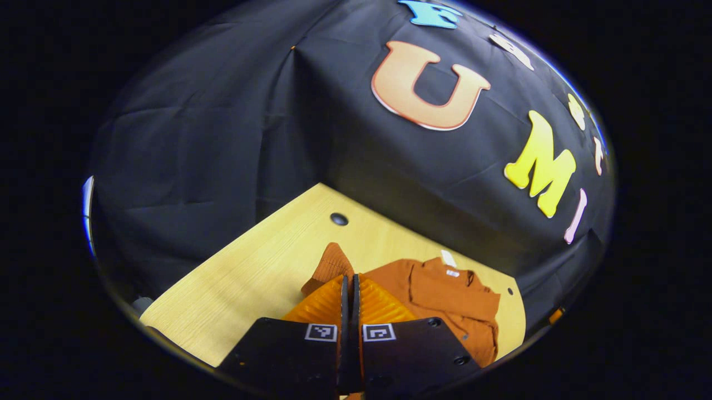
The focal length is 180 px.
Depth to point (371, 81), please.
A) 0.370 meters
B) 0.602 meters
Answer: A
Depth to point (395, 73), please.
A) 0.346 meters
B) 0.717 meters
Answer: A
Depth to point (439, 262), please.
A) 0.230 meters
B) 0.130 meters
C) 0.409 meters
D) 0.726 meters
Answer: C
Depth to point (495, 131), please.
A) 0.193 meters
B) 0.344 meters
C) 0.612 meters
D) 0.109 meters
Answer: B
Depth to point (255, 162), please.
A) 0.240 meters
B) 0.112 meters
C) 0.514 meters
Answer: C
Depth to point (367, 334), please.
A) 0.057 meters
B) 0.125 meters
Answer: A
